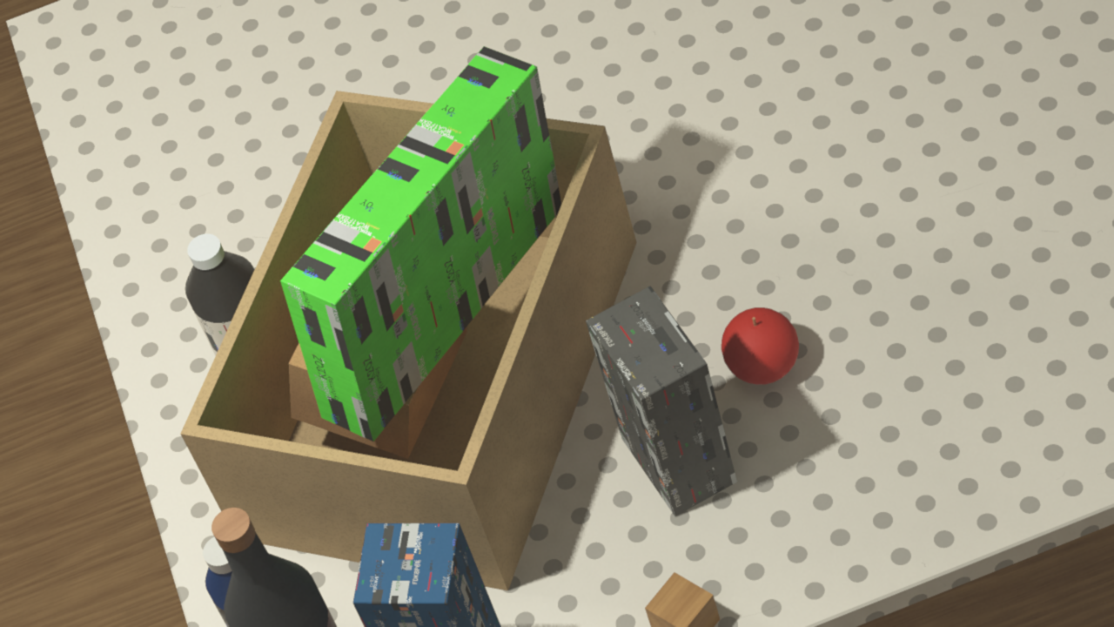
The distance from the camera to the spot at column 733, row 561 is 2.43 m.
The camera is separated from the box at column 662, row 400 by 2.34 m.
The distance from the camera to the spot at column 451, row 507 is 2.36 m.
From the viewpoint of this photo, the spot at column 812, row 464 is 2.47 m away.
Judging by eye, the spot at column 428, row 583 is 2.24 m from the camera.
The spot at column 161, row 225 appears at a camera distance of 2.77 m.
